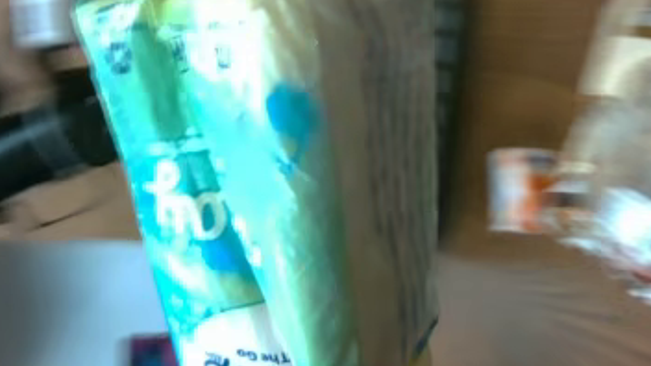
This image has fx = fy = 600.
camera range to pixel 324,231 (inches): 3.0
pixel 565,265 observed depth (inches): 19.8
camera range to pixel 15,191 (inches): 18.0
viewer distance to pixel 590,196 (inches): 16.8
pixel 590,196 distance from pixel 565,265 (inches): 3.8
